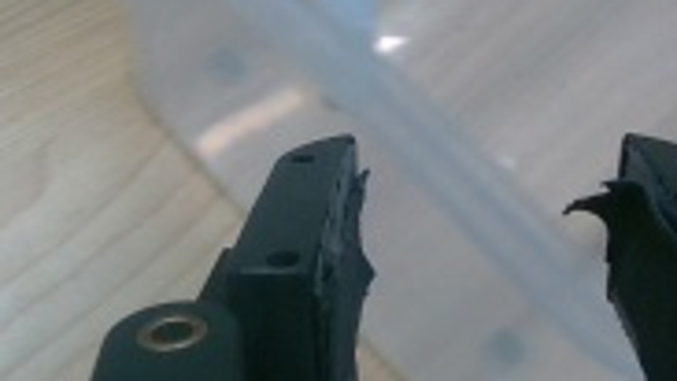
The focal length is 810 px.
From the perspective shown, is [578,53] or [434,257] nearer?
[434,257]

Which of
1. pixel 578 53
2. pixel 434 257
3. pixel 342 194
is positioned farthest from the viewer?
pixel 578 53

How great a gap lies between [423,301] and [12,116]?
0.125 m

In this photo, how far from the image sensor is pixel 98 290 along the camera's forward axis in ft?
0.710

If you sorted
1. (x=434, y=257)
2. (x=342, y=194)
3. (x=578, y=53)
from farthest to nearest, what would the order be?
(x=578, y=53), (x=434, y=257), (x=342, y=194)

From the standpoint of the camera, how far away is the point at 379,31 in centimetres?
26.7

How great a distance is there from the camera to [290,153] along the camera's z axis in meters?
0.107

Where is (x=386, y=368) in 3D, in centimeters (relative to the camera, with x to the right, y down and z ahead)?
(1.4, 4.8, 21.7)

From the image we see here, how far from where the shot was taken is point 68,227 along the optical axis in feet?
0.731

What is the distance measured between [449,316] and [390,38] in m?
0.098

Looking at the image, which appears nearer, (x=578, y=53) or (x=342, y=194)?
(x=342, y=194)

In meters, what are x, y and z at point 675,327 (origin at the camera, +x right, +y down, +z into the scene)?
(0.037, 0.015, 0.084)

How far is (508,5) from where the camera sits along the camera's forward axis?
28.2 centimetres

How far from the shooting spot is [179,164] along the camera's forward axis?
23.6 centimetres

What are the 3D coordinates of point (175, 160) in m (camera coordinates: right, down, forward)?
(-0.045, -0.008, 0.236)

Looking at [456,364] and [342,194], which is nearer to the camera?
[342,194]

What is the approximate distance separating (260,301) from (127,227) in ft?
0.503

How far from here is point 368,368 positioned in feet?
0.710

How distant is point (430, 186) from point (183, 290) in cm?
10.4

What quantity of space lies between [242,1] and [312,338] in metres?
0.086

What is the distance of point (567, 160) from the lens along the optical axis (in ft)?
0.839

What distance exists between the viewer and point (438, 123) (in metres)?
0.136
